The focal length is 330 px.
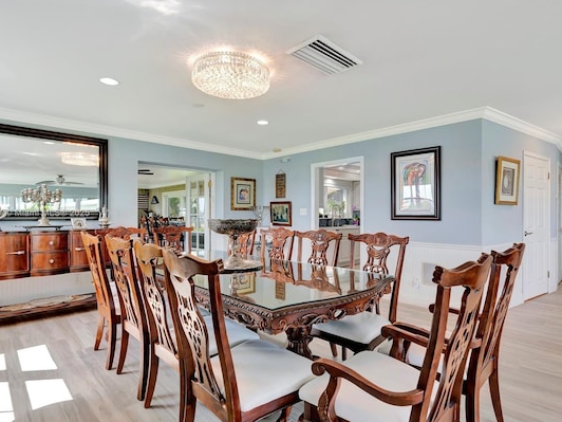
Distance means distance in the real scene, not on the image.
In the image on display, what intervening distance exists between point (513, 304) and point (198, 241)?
526cm

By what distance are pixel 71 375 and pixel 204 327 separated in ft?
5.84

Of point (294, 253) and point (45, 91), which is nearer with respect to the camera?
point (45, 91)

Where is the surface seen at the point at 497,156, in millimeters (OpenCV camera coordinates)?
(2548, -647, 3859)

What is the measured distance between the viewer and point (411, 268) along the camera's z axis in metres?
4.32

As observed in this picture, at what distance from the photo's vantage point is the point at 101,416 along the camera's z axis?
76.0 inches

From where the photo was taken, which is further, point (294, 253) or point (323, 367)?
point (294, 253)

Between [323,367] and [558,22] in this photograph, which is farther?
[558,22]

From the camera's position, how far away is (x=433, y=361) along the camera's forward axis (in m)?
0.99

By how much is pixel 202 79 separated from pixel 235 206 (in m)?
3.70

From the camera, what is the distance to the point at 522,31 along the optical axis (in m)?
2.07

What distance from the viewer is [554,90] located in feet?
9.94

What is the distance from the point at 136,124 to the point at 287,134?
6.64 feet

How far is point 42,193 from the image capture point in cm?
406

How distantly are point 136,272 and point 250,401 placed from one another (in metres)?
1.00

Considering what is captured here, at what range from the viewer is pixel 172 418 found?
191cm

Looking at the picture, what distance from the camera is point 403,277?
4429mm

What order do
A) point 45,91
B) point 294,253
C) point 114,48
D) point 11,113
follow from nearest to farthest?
point 114,48 → point 45,91 → point 11,113 → point 294,253

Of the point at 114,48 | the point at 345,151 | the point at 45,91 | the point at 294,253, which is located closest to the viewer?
the point at 114,48

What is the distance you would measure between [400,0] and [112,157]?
4.01 meters

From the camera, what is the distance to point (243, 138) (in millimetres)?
5134

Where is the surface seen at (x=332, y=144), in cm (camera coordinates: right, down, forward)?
(82, -105, 529)

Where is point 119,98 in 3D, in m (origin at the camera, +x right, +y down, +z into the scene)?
(-1.59, -1.11, 3.38)
